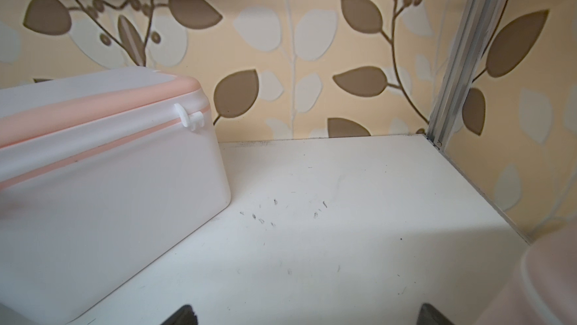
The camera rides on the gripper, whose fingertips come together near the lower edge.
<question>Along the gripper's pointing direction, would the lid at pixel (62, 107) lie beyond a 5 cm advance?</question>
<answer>Yes.</answer>
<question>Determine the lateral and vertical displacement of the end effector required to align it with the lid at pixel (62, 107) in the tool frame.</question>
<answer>Left by 18.1 cm, then up by 6.7 cm.</answer>
